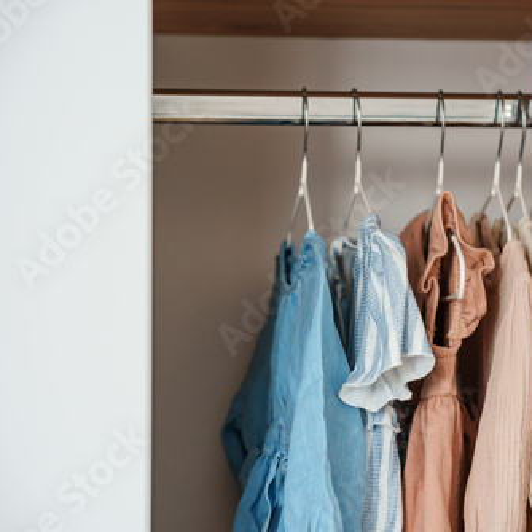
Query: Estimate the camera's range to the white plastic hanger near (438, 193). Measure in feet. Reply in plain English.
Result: Somewhere near 3.9ft.
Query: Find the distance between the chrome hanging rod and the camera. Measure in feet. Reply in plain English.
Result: It's 4.0ft away.
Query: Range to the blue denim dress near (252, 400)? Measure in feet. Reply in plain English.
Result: About 4.3ft.
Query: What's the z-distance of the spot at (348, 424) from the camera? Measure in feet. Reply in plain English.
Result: Roughly 3.7ft.
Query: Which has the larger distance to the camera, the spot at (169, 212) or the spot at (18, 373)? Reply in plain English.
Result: The spot at (169, 212).
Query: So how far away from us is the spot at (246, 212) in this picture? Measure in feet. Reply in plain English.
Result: Roughly 4.6ft.
